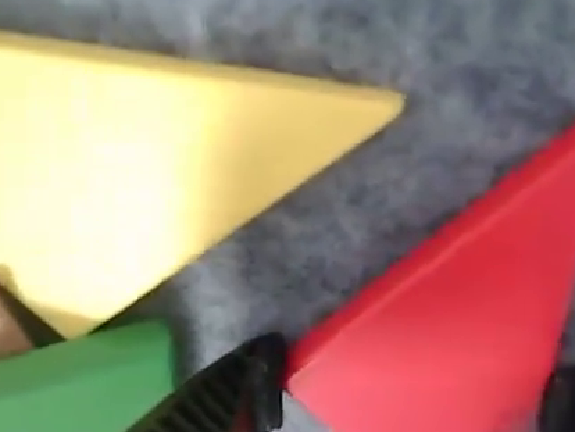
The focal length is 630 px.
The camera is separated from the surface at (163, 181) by 4 in.
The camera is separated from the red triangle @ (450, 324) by 4 in.
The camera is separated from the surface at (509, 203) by 4 in.
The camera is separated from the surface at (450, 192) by 4 in.
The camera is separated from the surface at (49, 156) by 4 in.
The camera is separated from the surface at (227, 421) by 4 in.
